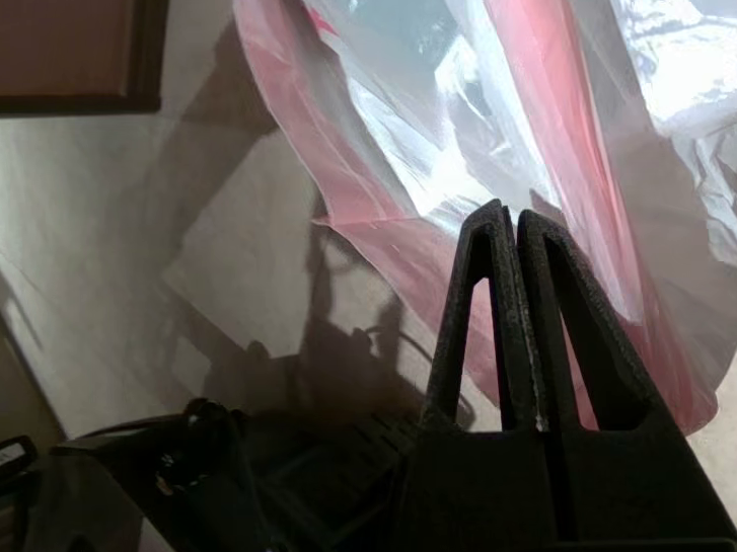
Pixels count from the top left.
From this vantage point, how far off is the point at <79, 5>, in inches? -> About 27.4 in.
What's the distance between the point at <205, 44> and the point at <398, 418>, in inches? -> It's about 16.8 in.
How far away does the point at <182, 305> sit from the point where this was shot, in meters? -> Around 0.817 m.
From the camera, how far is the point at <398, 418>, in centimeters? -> It's about 60.9 cm away.
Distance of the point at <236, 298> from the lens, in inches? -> Approximately 29.3 in.
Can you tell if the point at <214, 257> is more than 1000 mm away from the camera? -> no
